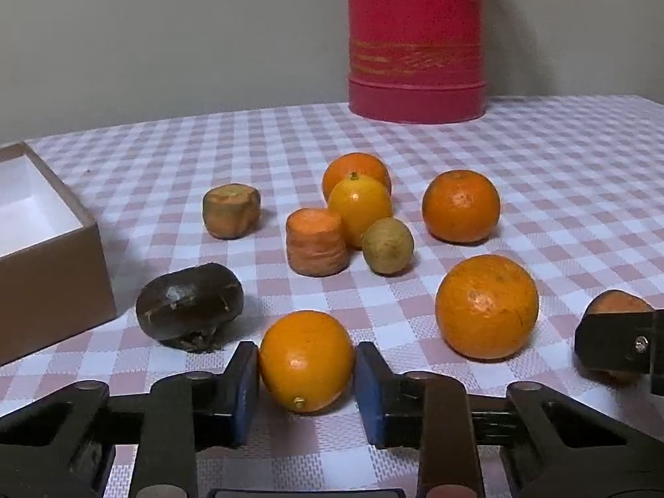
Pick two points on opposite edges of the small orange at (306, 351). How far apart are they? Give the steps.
Real size ~ 3.3 cm
Edges: (306, 310), (306, 412)
Size in pixels = 412 - 310 = 102 px
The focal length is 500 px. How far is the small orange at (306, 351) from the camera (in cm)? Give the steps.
Depth = focal length * real size / size in pixels = 500 * 3.3 / 102 = 16.2 cm
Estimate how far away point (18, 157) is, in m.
0.329
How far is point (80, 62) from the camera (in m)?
0.543
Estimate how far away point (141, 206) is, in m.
0.321
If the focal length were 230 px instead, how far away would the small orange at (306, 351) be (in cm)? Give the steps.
Depth = focal length * real size / size in pixels = 230 * 3.3 / 102 = 7.4 cm
